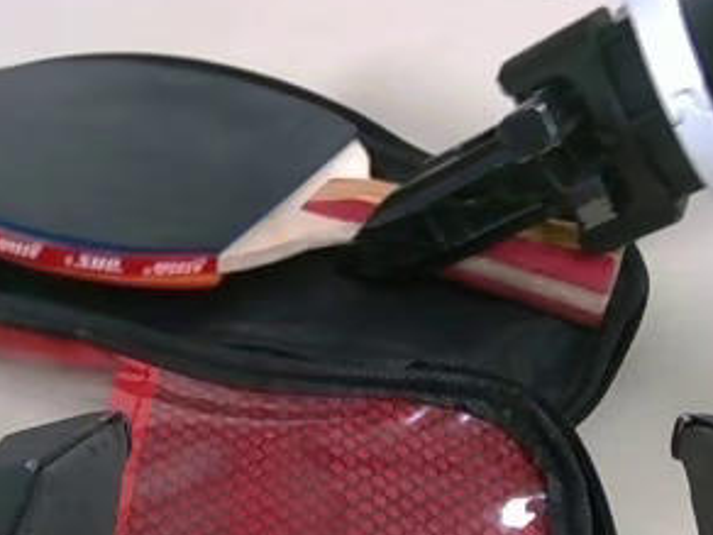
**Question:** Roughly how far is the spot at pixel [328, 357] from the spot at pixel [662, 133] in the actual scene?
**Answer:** Close to 10.3 cm.

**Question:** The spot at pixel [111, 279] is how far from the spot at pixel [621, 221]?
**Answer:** ~14.1 cm

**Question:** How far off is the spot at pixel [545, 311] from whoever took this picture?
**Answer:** It's about 28.7 cm away.

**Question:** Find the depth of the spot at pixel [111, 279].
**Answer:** 27.0 cm.

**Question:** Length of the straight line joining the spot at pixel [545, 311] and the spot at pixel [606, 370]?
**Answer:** About 2.7 cm apart.

